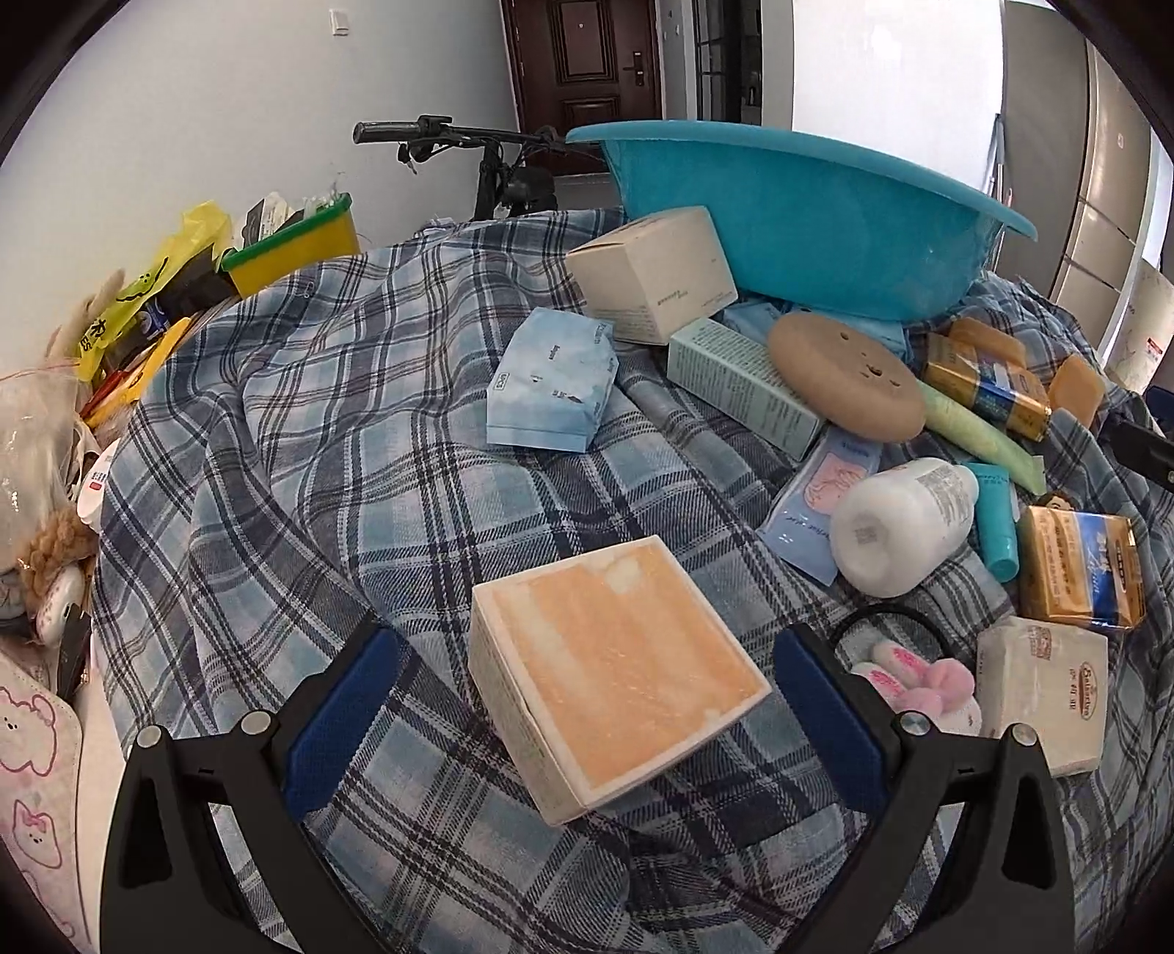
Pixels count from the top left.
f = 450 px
Q1. To grasp the blue tissue pack located at (551, 390), what opening width is needed in metres? Format: JSON
A1. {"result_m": 0.047}

Q2. The cream box located at (650, 276) is how far from the camera in metres? Format: JSON
A2. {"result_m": 0.189}

Q3. Depth of the blue tissue pack located at (551, 390) from the viewer in metres? Format: JSON
A3. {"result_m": 0.173}

